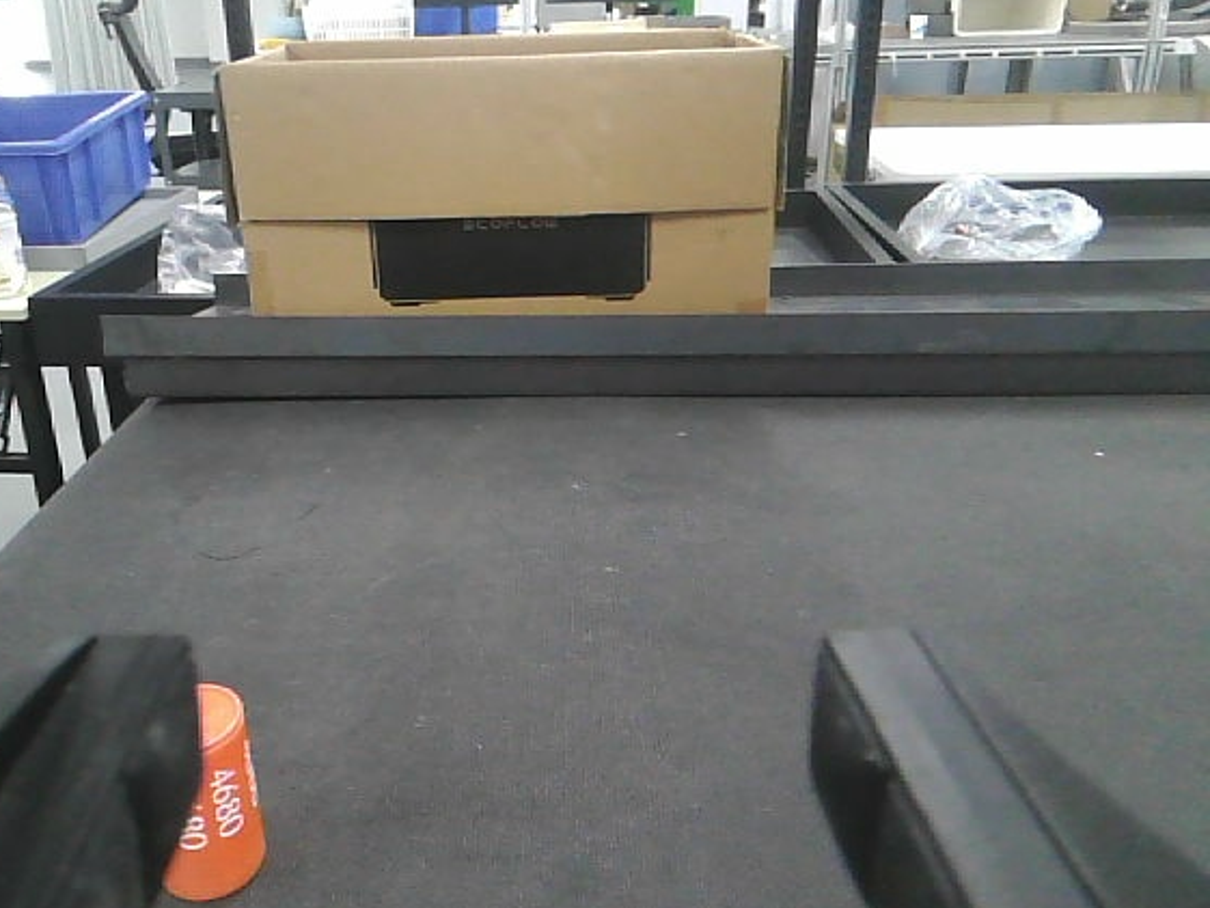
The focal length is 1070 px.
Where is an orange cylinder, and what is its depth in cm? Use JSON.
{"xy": [218, 803], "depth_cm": 42.6}
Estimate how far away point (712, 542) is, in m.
0.69
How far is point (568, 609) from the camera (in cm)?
63.1
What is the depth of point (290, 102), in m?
0.85
